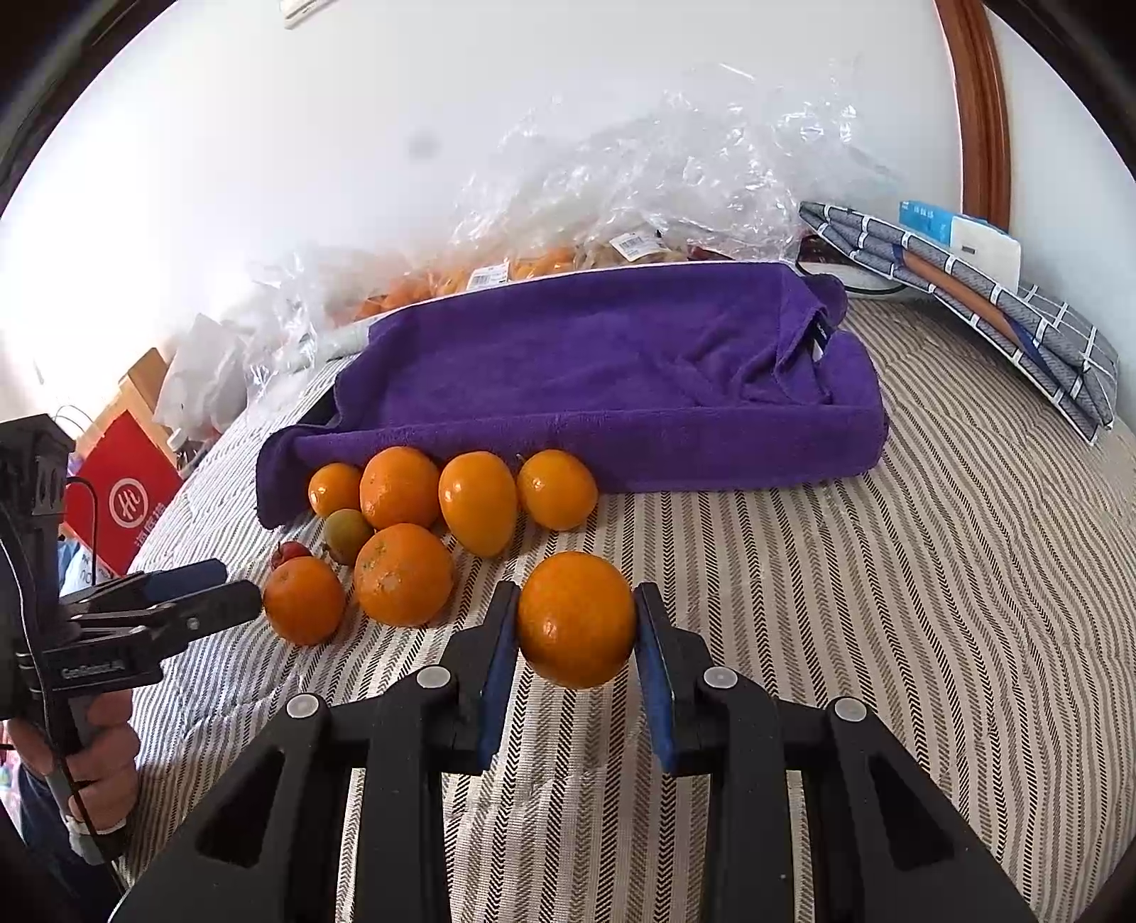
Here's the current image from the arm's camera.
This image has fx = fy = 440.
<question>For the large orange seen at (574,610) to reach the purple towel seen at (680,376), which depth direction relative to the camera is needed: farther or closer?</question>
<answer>farther</answer>
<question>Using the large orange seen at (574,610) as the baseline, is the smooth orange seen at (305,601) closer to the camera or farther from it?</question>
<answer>farther</answer>
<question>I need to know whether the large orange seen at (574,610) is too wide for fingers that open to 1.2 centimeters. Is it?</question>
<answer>yep</answer>
